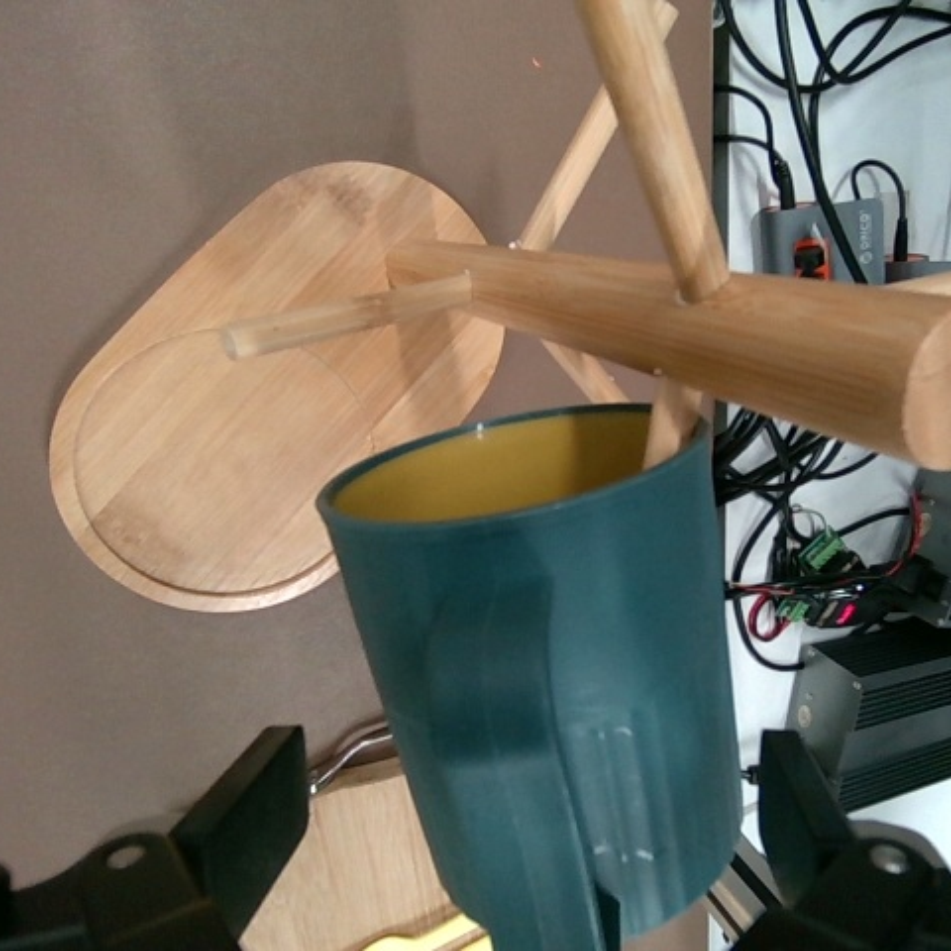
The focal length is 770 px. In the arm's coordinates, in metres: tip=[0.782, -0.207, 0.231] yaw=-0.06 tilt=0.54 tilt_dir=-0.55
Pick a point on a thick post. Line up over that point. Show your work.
Thick post: at (734, 327)
Where the gripper would land: (532, 774)
Offset right in the image ≈ 0.032 m
Offset up in the image ≈ 0.094 m
Image right, in the arm's axes = (cos(yaw), sin(yaw)) = (cos(-0.06), sin(-0.06)) = (0.998, -0.060)
Image up, in the arm's axes = (-sin(yaw), cos(yaw)) = (0.060, 0.998)
Move = offset right × image right + offset up × image up = 0.032 × (0.998, -0.060) + 0.094 × (0.060, 0.998) = (0.038, 0.092) m
Target = tip + move = (0.782, -0.207) + (0.038, 0.092) = (0.820, -0.115) m
Distance to move = √(0.038² + 0.092²) = 0.100 m
Lined up before the move (within 0.02 m)? 0.100 ≥ 0.02, so no
